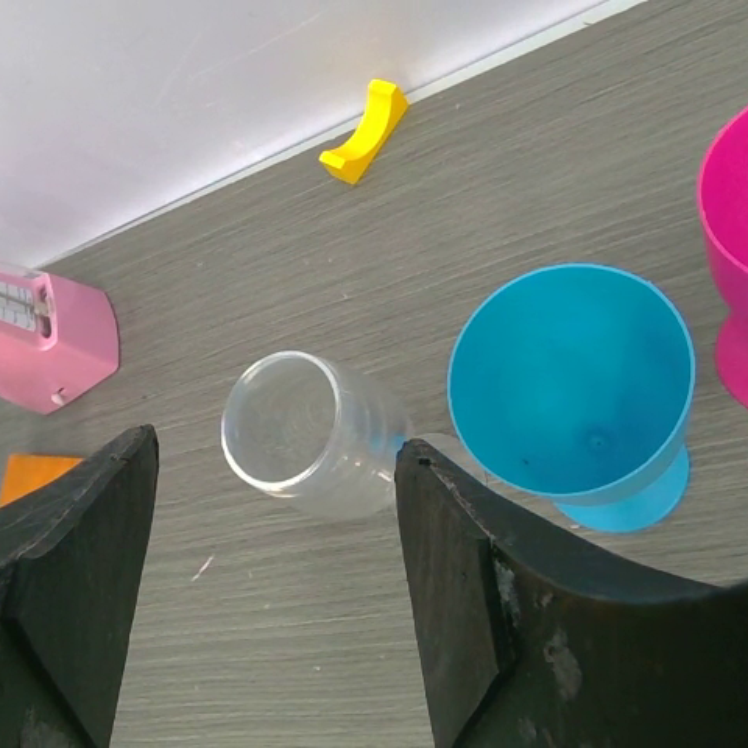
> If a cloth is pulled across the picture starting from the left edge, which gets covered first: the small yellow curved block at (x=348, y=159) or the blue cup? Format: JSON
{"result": "the small yellow curved block"}
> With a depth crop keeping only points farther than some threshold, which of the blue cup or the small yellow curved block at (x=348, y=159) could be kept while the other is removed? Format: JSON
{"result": "the small yellow curved block"}
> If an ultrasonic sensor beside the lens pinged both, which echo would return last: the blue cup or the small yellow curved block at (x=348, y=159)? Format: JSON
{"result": "the small yellow curved block"}
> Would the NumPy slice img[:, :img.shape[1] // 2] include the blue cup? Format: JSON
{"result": "no"}
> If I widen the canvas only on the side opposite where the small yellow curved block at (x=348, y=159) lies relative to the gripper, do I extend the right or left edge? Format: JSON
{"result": "left"}
